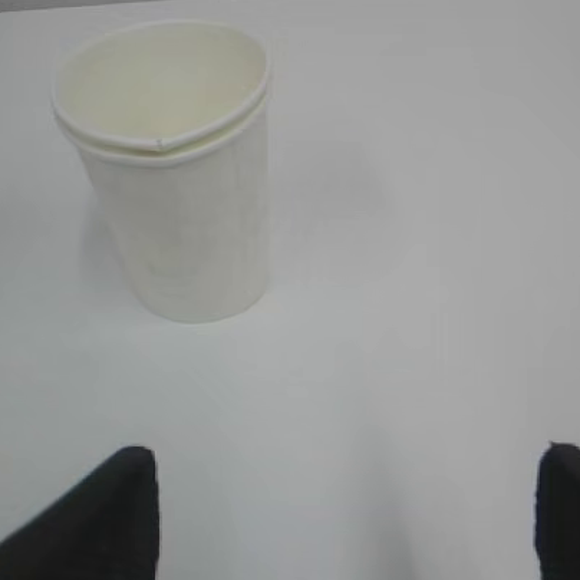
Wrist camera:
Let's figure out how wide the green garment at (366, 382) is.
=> The camera can't see the green garment from here.
Where in the image can you see a paper cup?
=> (168, 171)
